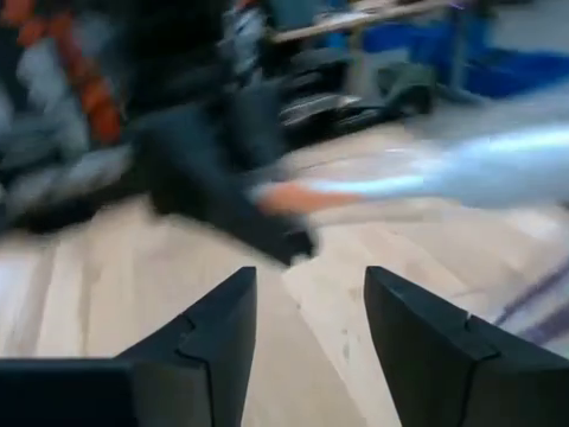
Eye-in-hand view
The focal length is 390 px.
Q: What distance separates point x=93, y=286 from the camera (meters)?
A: Close to 0.404 m.
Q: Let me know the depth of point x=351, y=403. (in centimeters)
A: I'd estimate 26.3 cm.
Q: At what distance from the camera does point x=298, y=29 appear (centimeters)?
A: Its depth is about 207.3 cm.
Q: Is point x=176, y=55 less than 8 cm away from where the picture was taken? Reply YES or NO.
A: NO
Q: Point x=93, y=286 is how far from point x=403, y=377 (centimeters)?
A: Approximately 40.0 cm.
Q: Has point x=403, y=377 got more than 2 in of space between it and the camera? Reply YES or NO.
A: YES
